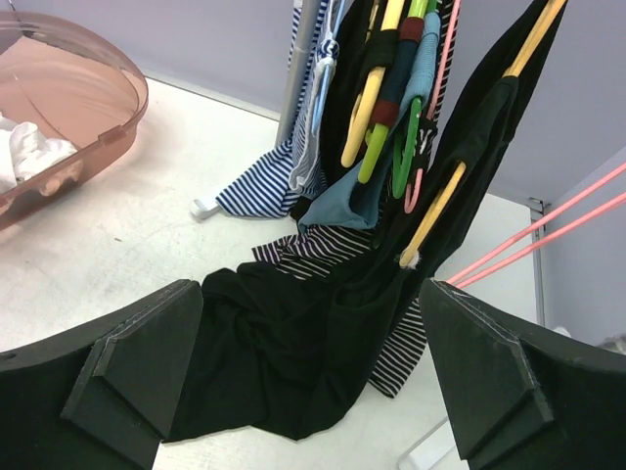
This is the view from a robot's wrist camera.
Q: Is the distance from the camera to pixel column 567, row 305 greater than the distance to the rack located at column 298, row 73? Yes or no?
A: yes
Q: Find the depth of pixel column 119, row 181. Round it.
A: The estimated depth of pixel column 119, row 181 from the camera is 65 cm.
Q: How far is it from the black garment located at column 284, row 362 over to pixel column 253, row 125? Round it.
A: The straight-line distance between the black garment located at column 284, row 362 and pixel column 253, row 125 is 47 cm.
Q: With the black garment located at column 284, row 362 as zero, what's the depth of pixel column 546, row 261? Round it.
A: Pixel column 546, row 261 sits deeper in the scene than the black garment located at column 284, row 362, by 26 cm.
